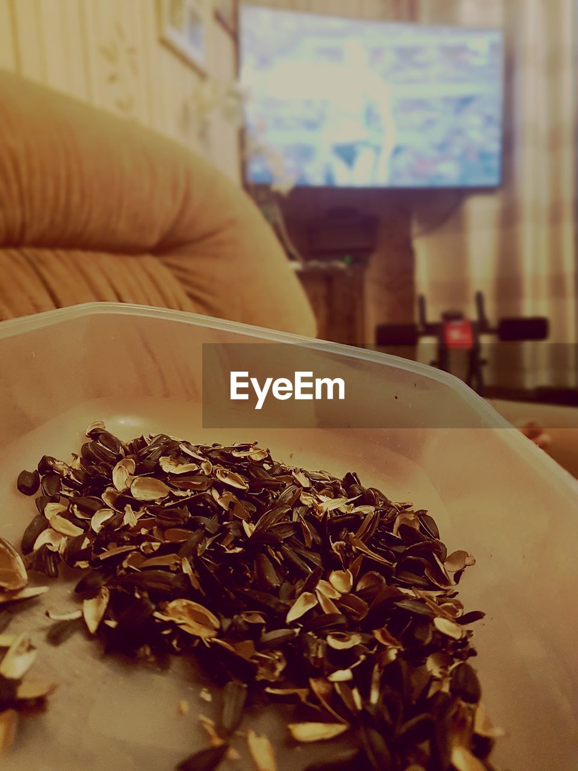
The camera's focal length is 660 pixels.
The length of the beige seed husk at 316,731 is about 12 mm.
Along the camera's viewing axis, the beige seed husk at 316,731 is 135 mm out.
